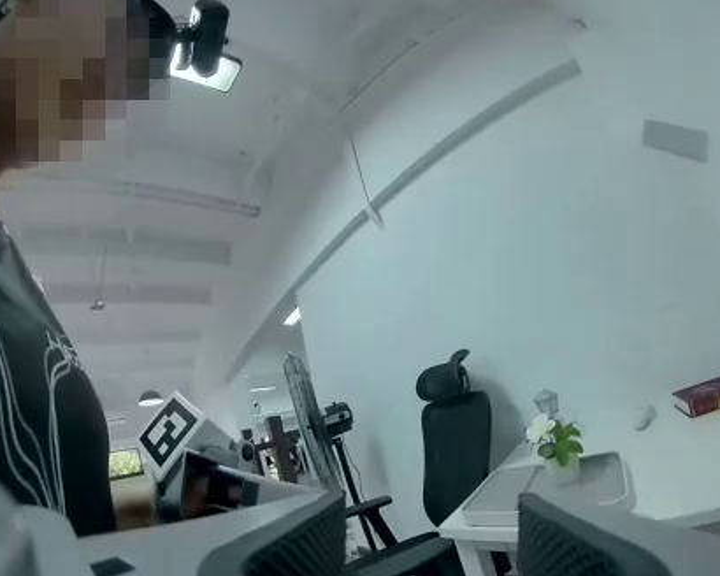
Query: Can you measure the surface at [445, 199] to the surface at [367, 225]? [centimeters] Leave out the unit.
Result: 51.2
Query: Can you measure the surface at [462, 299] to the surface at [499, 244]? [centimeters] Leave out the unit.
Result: 26.6
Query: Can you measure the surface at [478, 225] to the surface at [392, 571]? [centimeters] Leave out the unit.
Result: 118.6
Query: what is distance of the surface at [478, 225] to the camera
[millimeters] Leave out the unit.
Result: 1039
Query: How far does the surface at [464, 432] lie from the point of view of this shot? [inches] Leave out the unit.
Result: 27.9
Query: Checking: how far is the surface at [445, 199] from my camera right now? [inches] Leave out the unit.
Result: 46.9
